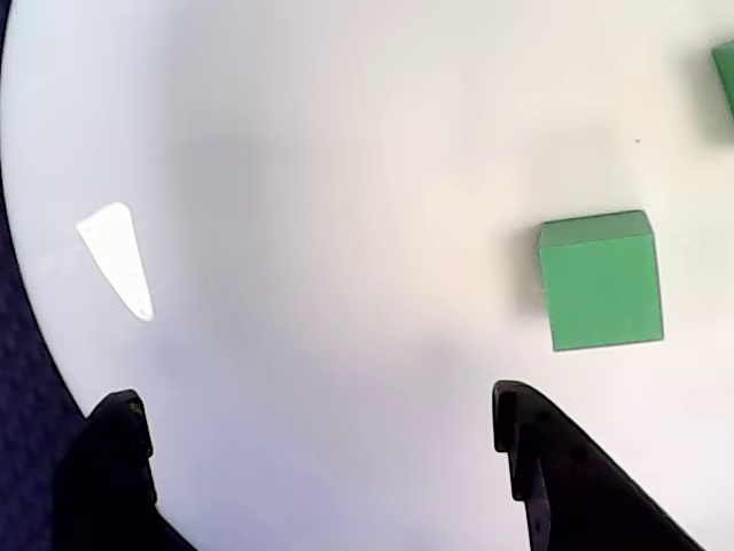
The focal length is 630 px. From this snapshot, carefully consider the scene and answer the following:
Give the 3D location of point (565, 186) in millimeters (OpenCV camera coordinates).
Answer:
(32, -18, 127)

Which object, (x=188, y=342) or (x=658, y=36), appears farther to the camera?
(x=188, y=342)

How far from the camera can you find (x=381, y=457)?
15.1 centimetres

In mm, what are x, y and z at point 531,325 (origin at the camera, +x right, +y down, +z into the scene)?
(26, 12, 135)

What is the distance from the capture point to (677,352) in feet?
0.42

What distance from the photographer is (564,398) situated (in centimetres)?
13.6

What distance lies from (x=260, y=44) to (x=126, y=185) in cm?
5.4

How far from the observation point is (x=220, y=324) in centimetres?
15.6

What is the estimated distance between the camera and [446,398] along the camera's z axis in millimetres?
144

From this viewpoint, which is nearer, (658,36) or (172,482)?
(658,36)

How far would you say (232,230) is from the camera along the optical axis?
0.15 m

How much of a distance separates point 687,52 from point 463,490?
0.379 feet

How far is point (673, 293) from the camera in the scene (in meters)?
0.12

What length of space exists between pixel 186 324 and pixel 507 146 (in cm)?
9.5

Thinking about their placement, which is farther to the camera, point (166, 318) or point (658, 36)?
point (166, 318)

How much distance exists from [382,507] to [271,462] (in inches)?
1.28

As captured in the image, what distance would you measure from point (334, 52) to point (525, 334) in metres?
0.08

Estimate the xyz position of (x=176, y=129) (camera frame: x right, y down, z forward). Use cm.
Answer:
(-6.1, -3.6, 14.7)

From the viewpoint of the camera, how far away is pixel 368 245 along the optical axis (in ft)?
0.46

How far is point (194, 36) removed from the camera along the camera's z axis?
0.461ft

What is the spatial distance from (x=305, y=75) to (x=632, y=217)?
7.8 cm
